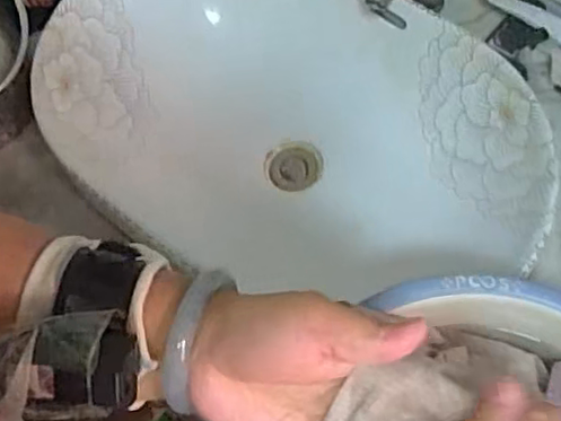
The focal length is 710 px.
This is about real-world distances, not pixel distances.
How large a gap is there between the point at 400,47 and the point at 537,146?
20.5 centimetres

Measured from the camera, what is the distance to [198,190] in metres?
0.866

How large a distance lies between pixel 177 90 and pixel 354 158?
229 millimetres

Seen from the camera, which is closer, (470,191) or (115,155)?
(470,191)

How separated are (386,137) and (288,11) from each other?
0.190 m

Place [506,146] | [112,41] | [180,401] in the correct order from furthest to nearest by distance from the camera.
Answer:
[112,41] → [506,146] → [180,401]

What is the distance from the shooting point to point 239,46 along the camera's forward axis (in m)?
0.864

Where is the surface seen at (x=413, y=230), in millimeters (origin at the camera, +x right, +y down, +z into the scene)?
(150, 23, 788)

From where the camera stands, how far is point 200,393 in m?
0.347

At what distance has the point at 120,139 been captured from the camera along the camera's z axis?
859 mm

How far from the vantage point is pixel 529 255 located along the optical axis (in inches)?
25.56

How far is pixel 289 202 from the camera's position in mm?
857

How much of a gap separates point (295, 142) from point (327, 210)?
0.094 metres

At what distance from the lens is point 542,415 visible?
0.324 m

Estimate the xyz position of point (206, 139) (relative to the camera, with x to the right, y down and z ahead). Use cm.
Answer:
(-9.0, -8.7, 87.5)

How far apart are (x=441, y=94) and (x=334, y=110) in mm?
131

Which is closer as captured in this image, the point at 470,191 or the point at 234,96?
the point at 470,191

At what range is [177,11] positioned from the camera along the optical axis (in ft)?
2.810

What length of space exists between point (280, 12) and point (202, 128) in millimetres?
167

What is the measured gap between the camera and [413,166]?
81.2 centimetres

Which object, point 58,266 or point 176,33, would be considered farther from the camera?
point 176,33

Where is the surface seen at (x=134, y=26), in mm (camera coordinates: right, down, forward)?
(-171, -217, 855)

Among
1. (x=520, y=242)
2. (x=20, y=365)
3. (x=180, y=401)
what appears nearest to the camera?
(x=20, y=365)
